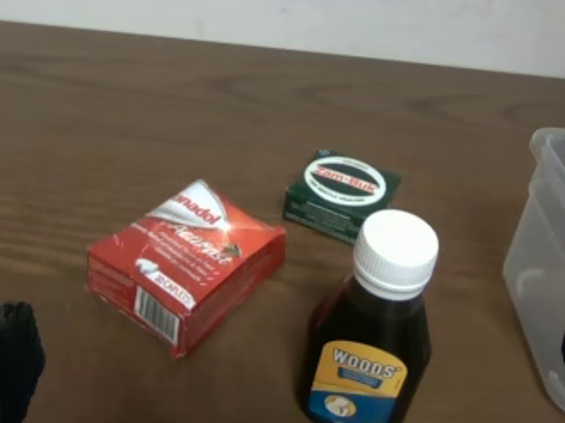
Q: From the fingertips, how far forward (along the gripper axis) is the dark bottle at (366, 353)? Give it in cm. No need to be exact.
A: approx. 9 centimeters
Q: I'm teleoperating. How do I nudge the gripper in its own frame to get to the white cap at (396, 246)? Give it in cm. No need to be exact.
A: right 4 centimeters, down 6 centimeters, forward 9 centimeters
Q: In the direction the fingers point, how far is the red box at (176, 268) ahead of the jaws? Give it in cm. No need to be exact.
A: approx. 15 centimeters
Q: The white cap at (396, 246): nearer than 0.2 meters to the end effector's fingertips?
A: yep
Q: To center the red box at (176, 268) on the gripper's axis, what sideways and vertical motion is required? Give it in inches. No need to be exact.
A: left 2 inches, down 4 inches
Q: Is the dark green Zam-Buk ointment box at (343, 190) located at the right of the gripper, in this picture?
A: yep
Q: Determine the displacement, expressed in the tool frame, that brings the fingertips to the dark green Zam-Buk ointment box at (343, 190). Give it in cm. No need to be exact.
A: right 4 centimeters, down 13 centimeters, forward 24 centimeters
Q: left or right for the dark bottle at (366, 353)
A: right
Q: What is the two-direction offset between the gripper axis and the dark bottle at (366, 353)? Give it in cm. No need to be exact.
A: right 3 centimeters, down 11 centimeters
